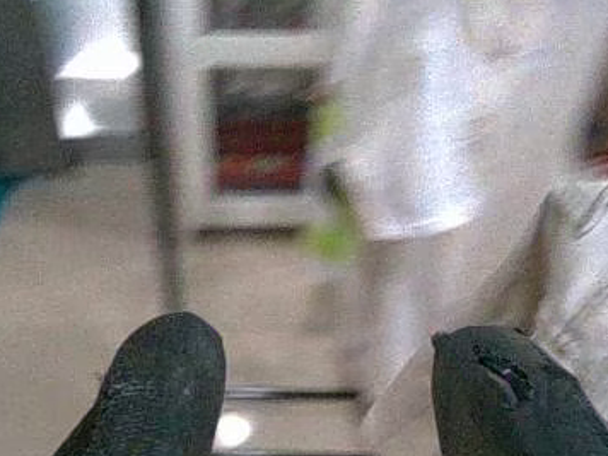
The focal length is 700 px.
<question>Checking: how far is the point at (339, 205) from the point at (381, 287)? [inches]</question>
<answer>4.6in</answer>
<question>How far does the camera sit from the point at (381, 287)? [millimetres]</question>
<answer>884mm</answer>
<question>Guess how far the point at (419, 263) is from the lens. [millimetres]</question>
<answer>855mm</answer>
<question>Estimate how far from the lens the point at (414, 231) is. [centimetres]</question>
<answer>78.2cm</answer>
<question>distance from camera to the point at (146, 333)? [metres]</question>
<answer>0.098m</answer>
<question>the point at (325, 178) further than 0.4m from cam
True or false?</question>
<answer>true</answer>
